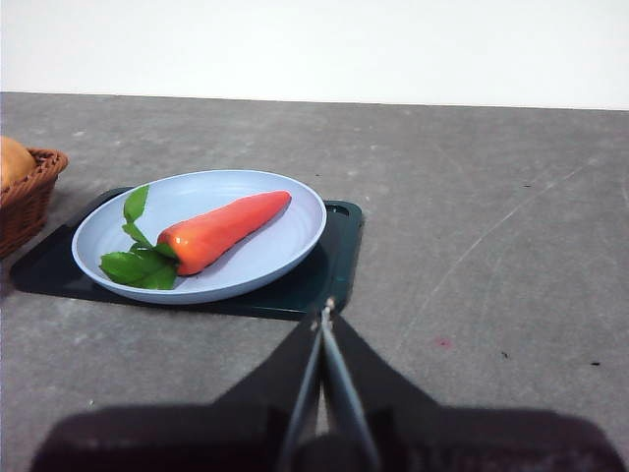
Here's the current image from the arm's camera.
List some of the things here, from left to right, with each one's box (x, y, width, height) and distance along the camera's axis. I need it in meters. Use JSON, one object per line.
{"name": "brown wicker basket", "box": [0, 148, 68, 110], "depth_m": 0.376}
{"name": "bread roll", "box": [0, 136, 36, 53], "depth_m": 0.379}
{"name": "black tray", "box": [10, 188, 353, 132], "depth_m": 0.356}
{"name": "light blue plate", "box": [72, 170, 254, 134], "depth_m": 0.361}
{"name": "orange toy carrot", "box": [157, 191, 134, 84], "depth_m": 0.321}

